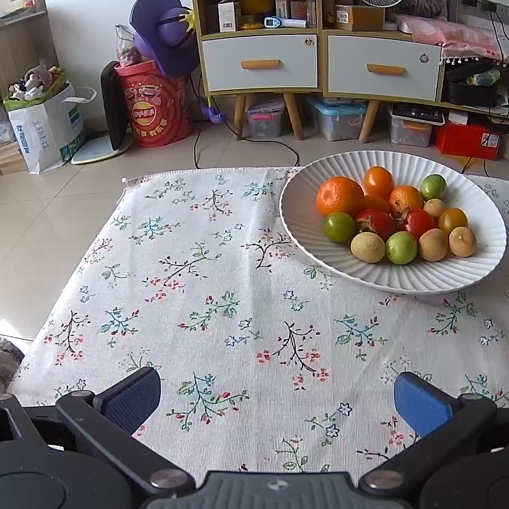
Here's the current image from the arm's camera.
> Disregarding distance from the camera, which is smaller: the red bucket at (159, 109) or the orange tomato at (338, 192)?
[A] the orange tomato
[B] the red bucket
A
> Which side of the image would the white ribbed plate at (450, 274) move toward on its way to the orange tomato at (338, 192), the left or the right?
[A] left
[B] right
A
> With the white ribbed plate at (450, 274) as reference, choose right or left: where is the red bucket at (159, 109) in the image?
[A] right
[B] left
B
